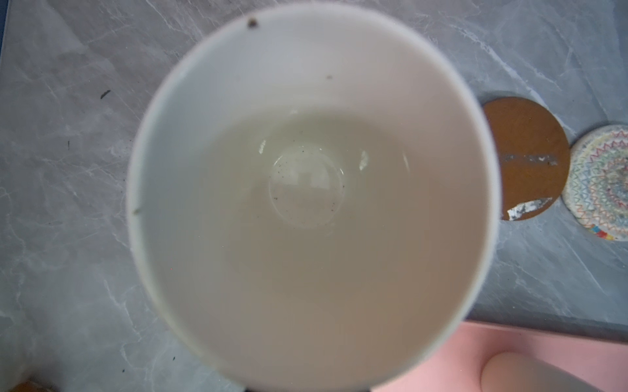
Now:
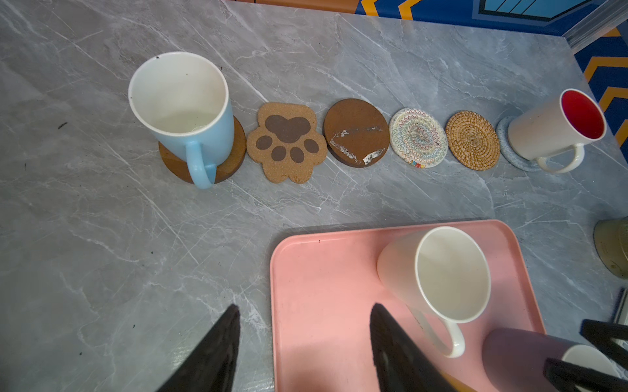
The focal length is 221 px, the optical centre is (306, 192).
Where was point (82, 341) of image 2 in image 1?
[124, 360]
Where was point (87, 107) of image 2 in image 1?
[132, 70]
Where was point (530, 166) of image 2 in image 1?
out of view
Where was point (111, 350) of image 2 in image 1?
[151, 377]
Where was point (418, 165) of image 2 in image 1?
[602, 234]
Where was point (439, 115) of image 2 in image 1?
out of view
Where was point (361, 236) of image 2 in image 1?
[470, 326]
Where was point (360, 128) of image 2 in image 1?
[517, 156]
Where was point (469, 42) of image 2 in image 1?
out of view
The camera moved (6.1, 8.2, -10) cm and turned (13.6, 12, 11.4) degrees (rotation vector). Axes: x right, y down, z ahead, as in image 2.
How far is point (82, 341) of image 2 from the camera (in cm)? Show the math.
In image 1: (124, 360)
Lens distortion: small, but non-square pixels can throw off triangulation
Estimated depth ≈ 23.2 cm
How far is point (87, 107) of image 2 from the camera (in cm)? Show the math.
In image 1: (132, 70)
Lens distortion: small, but non-square pixels can throw off triangulation
Estimated depth ≈ 29.5 cm
